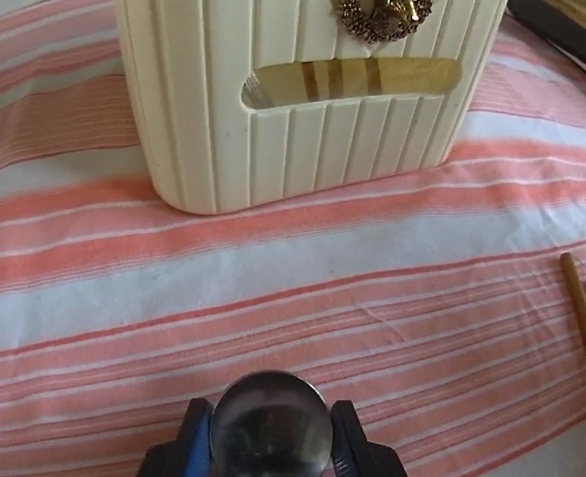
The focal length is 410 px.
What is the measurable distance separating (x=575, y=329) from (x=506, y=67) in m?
0.276

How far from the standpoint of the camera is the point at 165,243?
0.528 feet

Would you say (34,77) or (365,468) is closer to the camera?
(365,468)

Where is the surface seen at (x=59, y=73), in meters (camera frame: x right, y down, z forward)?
(-0.169, -0.131, 0.252)

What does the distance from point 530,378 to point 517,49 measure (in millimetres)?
407

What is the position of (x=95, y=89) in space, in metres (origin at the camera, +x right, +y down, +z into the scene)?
(-0.126, -0.103, 0.235)

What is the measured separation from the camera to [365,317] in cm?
14.6

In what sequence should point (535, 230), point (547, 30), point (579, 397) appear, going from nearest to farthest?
point (579, 397), point (535, 230), point (547, 30)

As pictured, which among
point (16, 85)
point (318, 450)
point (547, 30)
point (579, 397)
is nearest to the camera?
point (318, 450)

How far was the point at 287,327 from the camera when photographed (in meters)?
0.141

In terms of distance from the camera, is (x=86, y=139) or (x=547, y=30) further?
(x=547, y=30)

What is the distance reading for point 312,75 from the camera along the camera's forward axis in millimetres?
138

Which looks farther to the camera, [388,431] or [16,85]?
[16,85]

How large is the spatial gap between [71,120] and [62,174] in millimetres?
52

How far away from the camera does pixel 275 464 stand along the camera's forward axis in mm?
99

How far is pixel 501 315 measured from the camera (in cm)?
15.4

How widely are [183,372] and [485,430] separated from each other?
0.109 m

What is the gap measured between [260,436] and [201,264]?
0.075 meters

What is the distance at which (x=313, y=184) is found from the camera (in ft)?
0.597

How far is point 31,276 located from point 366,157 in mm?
154

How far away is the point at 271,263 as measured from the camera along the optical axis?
0.158 meters

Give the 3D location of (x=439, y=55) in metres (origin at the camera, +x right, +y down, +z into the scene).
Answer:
(0.061, -0.078, 0.150)

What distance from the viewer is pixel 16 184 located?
0.570 ft
